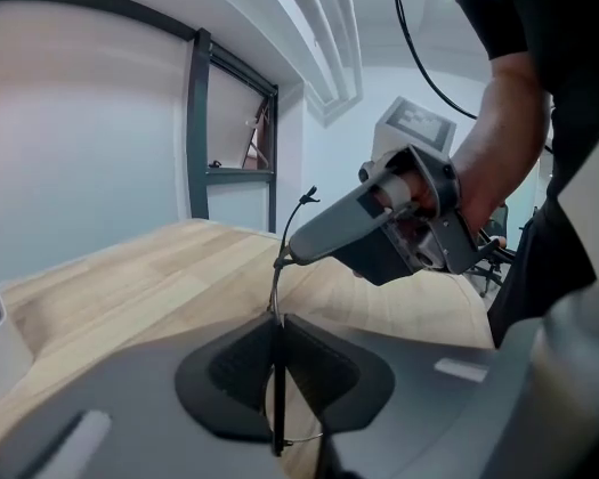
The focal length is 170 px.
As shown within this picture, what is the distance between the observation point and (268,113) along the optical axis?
1.432 meters

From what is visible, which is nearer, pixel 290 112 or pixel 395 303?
pixel 395 303

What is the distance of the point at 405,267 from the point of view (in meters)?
0.168

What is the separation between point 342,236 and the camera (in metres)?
0.131

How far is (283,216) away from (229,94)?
123.1 centimetres

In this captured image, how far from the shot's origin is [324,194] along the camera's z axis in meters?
2.589

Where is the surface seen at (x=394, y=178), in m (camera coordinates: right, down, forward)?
(0.076, -0.048, 0.126)

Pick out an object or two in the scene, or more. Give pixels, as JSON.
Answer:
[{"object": "glasses", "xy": [276, 279]}]

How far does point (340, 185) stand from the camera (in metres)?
2.478

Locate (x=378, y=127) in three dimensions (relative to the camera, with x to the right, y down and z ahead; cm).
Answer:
(7.0, -9.4, 12.6)

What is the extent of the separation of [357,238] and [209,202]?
1.118m

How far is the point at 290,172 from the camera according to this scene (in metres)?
1.596

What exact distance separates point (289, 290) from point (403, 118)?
0.240 metres

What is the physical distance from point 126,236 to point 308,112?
188.5 centimetres

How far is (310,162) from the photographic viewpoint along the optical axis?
1.774 m

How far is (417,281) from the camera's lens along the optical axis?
280 mm

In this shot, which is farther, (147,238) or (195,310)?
(147,238)
